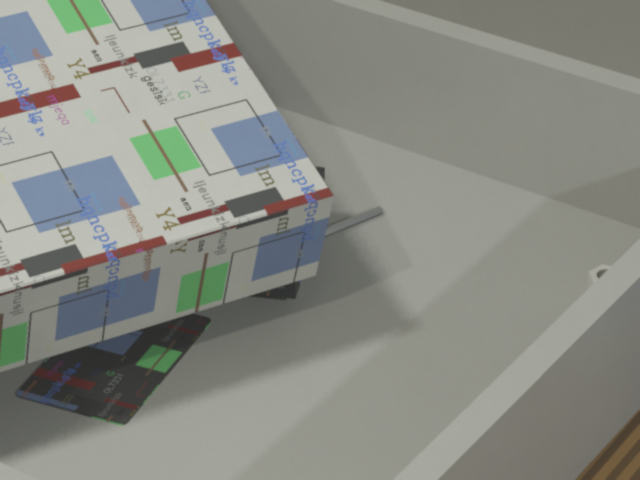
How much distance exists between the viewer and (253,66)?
1.19m

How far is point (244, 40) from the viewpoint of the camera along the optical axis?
118.3 cm

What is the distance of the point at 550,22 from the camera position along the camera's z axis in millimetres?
2668

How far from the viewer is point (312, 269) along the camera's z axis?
100.6 cm

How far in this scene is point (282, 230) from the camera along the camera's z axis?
0.97 meters

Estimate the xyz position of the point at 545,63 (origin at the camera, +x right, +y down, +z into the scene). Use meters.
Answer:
(0.107, -0.084, 1.080)

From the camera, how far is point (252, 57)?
1.19m

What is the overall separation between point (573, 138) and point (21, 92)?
273mm

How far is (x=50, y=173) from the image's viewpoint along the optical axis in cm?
95.4

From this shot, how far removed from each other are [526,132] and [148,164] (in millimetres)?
223

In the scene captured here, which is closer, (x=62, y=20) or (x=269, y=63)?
(x=62, y=20)

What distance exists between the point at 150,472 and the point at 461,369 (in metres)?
0.15

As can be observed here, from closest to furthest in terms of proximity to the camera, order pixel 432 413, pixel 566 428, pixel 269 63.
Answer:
1. pixel 566 428
2. pixel 432 413
3. pixel 269 63

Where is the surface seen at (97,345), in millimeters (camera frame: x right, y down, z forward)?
(-99, 47, 1011)

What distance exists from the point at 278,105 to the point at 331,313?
7.54 inches

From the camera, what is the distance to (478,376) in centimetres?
99.2

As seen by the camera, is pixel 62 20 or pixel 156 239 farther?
pixel 62 20

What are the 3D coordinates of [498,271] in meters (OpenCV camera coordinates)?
(0.083, 0.015, 1.061)

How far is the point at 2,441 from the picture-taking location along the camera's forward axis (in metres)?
0.95

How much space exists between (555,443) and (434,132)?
0.889ft

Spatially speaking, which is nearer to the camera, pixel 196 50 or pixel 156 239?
pixel 156 239

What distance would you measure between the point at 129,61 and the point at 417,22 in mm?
175

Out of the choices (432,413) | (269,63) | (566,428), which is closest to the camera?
(566,428)
